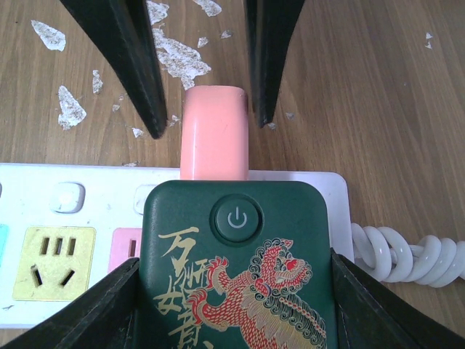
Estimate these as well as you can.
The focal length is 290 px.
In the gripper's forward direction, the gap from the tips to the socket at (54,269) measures 0.027 meters.
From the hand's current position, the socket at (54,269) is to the left.
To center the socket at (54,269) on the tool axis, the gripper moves 0.084 meters left and 0.026 meters down.
